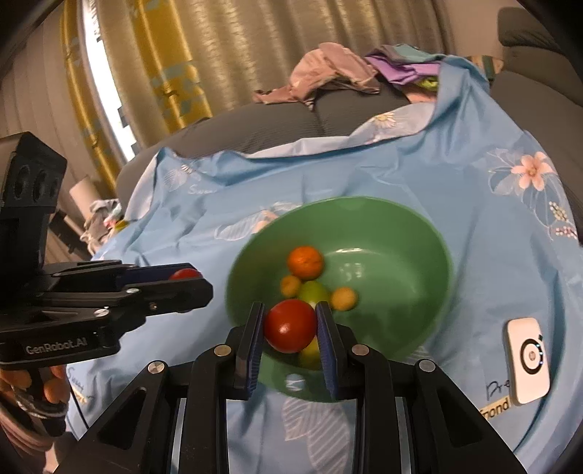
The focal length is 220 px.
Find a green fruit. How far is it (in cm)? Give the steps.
Location: (312, 292)
Edge pixels: (301, 285), (326, 302)
Size in the image = √((326 - 301)² + (302 - 285)²) = 30 px
Physical size ≈ 3.2 cm
Depth = focal length · physical size / size in the image = 220 · 3.2 / 30 = 23.5 cm
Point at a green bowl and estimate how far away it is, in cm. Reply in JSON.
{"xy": [379, 249], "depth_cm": 25.8}
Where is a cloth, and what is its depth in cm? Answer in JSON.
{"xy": [331, 66], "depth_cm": 44.3}
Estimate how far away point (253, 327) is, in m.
0.09
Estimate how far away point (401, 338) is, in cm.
18.3
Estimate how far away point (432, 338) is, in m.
0.17
